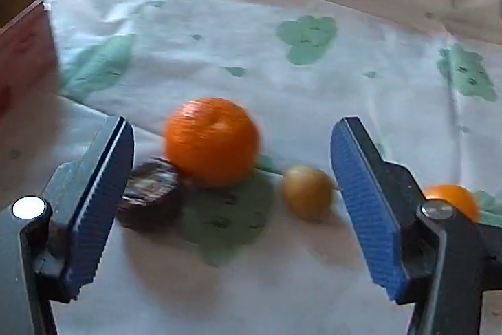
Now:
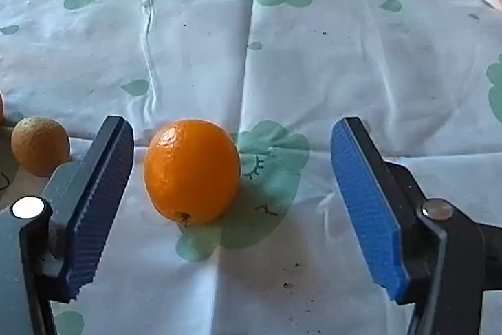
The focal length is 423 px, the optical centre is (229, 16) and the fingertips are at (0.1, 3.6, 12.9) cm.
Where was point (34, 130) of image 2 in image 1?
[313, 180]
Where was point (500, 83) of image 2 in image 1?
out of view
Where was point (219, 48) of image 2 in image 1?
[439, 127]
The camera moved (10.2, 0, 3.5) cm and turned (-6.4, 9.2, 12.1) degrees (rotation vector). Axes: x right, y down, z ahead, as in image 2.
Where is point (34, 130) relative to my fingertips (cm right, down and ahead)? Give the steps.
In image 1: (313, 180)
Lens distortion: too large to triangulate
Depth by eye: about 15.6 cm
Right of the camera: about -8.0 cm
Down from the camera: about 4.7 cm
From the fingertips = (right, down, depth) - fingertips = (-8.0, 4.7, 15.6) - (0.1, 3.6, 12.9) = (-8.1, 1.1, 2.7) cm
Is that point where the fingertips would close? no
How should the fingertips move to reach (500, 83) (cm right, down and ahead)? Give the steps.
In image 1: out of view, so can't triangulate
Depth by eye: about 18.9 cm
Right of the camera: about 14.4 cm
Down from the camera: about 3.6 cm
From the fingertips = (right, down, depth) - fingertips = (14.4, 3.6, 18.9) - (0.1, 3.6, 12.9) = (14.3, 0.0, 6.0) cm
Is that point where the fingertips would close? no
